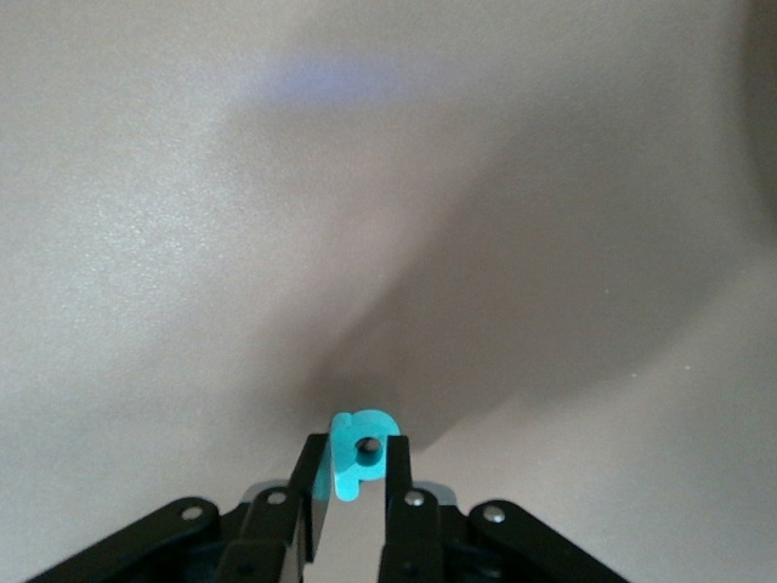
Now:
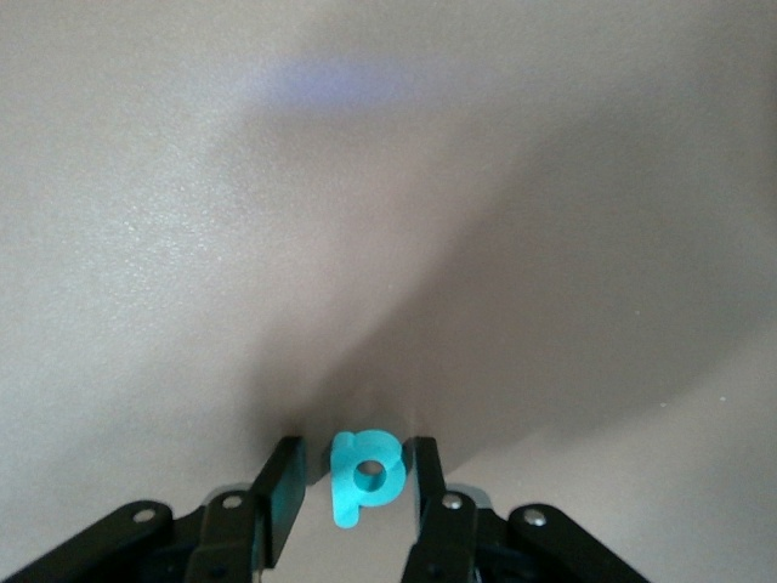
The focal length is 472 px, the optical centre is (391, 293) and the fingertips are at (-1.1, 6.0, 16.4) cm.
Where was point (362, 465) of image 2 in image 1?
[360, 442]
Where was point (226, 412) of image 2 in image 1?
[231, 399]
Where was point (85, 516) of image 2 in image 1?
[105, 502]
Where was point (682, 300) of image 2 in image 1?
[646, 278]
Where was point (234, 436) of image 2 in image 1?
[240, 421]
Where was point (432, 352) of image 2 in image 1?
[419, 335]
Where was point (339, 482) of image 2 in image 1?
[339, 460]
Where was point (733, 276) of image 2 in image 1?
[691, 254]
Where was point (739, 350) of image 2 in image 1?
[701, 321]
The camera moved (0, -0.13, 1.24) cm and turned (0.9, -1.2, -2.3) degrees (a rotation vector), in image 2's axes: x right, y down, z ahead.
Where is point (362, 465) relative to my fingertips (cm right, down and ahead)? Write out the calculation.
Match in image 1: (360, 442)
Lens distortion: small
Corrected for the turn = (360, 442) rotated by (-0.9, 1.2, 2.3) degrees = (364, 449)
Disparity in y = 449 - 465 = -16 px
Pixels from centre = 449 - 293 = 156 px
Depth = (focal length * move down - pixels from centre * move ahead) / disparity = (472 * (-0.13) - 156 * 1.24) / (-16) = (-61.36 - 193.44) / (-16) = -254.8 / (-16) = 15.9 cm
Right of the camera = (x - centre x) * depth / focal length = (362 - 391) * 15.9 / 472 = -1.0 cm
Down from the camera = (y - centre y) * depth / focal length = (465 - 293) * 15.9 / 472 = 5.8 cm
From the fingertips = (right, down, depth) - fingertips = (-1.0, 5.8, 15.9) - (-1.1, 6.0, 16.4) = (0.1, -0.2, -0.5) cm
Is that point where the fingertips would close? yes
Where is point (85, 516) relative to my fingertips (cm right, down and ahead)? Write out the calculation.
Match in image 1: (105, 502)
Lens distortion: small
Corrected for the turn = (105, 502) rotated by (-0.9, 1.2, 2.3) degrees = (108, 497)
Disparity in x = 108 - 85 = 23 px
Pixels from centre = 108 - 391 = -283 px
Depth = (focal length * move right - pixels from centre * move ahead) / disparity = (472 * 0 - (-283) * 1.24) / 23 = (0 - (-350.92)) / 23 = 350.92 / 23 = 15.3 cm
Right of the camera ≈ -10.1 cm
Down from the camera ≈ 7.3 cm
From the fingertips = (right, down, depth) - fingertips = (-10.1, 7.3, 15.3) - (-1.1, 6.0, 16.4) = (-9.0, 1.3, -1.1) cm
Is that point where the fingertips would close? no
